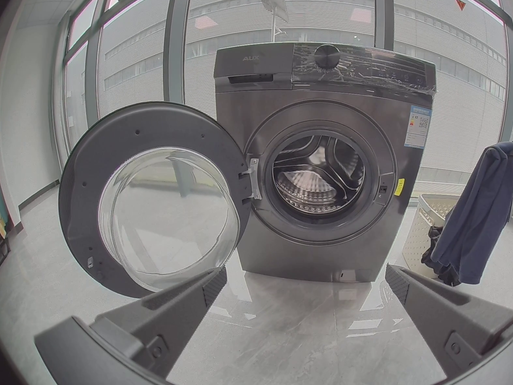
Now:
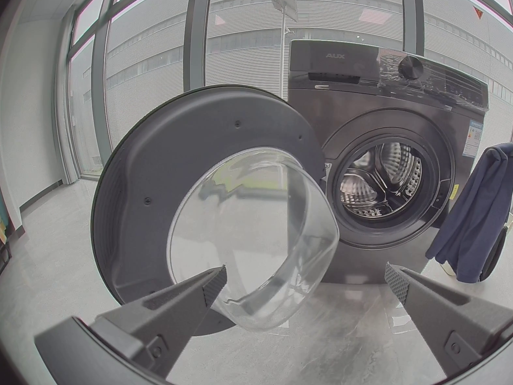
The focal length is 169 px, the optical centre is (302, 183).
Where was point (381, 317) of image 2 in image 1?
[329, 317]
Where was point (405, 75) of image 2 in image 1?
[320, 65]
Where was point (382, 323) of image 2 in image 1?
[328, 322]
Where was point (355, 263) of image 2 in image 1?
[302, 258]
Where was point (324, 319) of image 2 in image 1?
[270, 312]
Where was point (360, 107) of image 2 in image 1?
[278, 103]
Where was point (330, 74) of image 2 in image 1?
[247, 76]
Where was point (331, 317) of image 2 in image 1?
[277, 311]
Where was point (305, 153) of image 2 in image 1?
[213, 149]
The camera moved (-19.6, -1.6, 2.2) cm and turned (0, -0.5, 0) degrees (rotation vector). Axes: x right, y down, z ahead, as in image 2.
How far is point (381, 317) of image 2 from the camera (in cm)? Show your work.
Same point in image 1: (329, 317)
Lens distortion: too large to triangulate
Depth: about 50.3 cm
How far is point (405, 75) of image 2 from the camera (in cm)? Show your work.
Same point in image 1: (320, 65)
Lens distortion: too large to triangulate
Depth: about 31.7 cm
